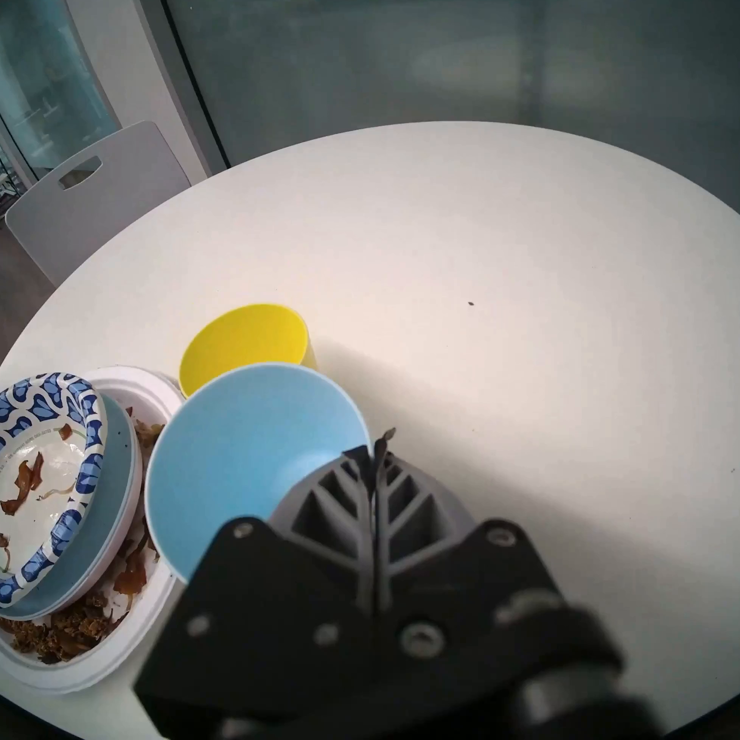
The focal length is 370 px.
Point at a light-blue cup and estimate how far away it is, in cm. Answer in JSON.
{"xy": [262, 425], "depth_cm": 16.7}
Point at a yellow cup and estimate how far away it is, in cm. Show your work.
Pixel: (249, 334)
Edges: (182, 358), (307, 331)
Apparent span = √((307 − 182)² + (358 − 331)²) = 128 px
Real span ≈ 7.6 cm
Depth = focal length × real span / apparent span = 370 × 7.6 / 128 = 22.0 cm
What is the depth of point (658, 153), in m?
0.490
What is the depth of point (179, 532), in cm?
12.8
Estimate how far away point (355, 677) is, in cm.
4.4
